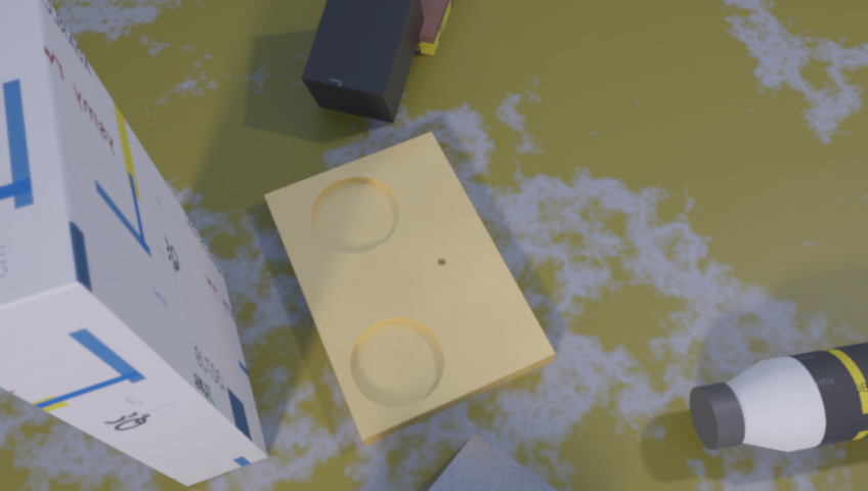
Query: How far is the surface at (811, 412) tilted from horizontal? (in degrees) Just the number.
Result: 27
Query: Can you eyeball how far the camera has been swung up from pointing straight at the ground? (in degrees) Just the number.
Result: 28
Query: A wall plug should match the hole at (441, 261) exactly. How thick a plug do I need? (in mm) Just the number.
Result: 5
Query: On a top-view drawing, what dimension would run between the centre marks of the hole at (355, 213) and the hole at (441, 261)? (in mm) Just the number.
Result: 58
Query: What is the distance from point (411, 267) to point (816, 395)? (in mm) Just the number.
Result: 206
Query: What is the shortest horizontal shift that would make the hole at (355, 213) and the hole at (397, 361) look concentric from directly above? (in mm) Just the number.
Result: 92
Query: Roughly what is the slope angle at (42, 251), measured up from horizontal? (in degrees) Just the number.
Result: 0
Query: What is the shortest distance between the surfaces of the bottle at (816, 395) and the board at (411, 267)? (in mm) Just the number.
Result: 68
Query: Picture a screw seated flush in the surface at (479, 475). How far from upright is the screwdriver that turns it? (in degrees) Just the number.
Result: 35
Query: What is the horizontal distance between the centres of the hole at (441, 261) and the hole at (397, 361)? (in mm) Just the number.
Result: 62
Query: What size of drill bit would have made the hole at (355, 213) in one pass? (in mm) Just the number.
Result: 51
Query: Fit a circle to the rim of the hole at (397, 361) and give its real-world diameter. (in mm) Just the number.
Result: 49
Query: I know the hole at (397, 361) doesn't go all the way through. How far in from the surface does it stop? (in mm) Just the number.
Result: 5
